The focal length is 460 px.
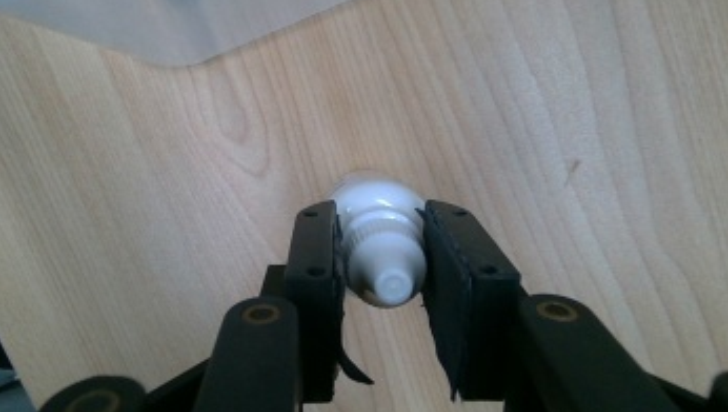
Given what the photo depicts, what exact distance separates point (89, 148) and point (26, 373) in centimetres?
9.1

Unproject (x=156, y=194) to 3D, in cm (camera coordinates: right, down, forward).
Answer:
(-7.4, -0.4, 15.9)

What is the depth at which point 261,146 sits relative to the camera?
0.157 metres

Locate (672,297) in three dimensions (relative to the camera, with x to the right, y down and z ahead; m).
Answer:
(0.112, 0.033, 0.171)

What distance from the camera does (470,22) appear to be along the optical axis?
0.502ft

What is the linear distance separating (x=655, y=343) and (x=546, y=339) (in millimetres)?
142

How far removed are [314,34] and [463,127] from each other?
2.34 inches

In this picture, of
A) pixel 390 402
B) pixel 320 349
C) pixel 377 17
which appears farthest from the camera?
pixel 390 402

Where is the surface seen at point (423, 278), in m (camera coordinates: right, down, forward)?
(0.012, 0.014, 0.092)

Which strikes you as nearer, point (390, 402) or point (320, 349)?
point (320, 349)

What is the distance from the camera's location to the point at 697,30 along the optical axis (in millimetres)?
156

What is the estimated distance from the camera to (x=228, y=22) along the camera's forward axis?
0.492ft

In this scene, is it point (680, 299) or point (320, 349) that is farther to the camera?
point (680, 299)

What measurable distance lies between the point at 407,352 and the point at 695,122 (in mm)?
128

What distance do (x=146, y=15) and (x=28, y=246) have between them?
0.094 m

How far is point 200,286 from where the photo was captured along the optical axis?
0.164 meters

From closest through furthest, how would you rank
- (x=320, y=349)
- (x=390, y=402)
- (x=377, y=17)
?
(x=320, y=349) < (x=377, y=17) < (x=390, y=402)

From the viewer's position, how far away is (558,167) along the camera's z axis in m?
0.162

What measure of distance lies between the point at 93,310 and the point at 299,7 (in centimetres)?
13.2

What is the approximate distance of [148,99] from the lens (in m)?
0.154

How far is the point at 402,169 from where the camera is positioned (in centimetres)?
16.0

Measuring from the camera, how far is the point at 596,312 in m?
0.170

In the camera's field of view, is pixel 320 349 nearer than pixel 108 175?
Yes
